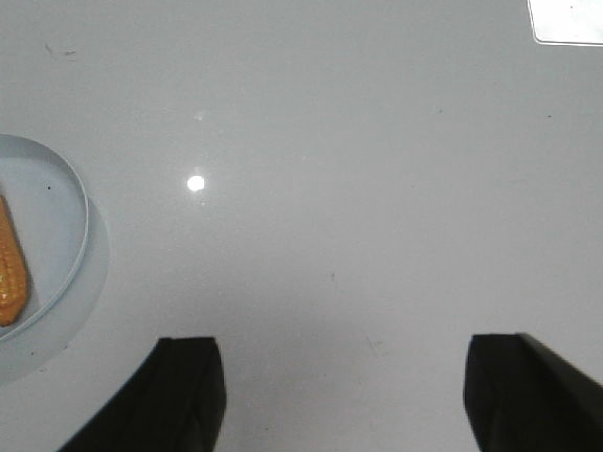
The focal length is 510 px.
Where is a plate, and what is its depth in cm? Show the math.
Location: (51, 221)
Edge pixels: (44, 145), (44, 314)
Span in pixels = 314 - 145 = 169 px
Physical span: about 14.0 cm
Depth = focal length * physical span / span in pixels = 510 * 14.0 / 169 = 42.2 cm
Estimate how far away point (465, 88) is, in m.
0.48
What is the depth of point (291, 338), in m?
0.38
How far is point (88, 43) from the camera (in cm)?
49.2
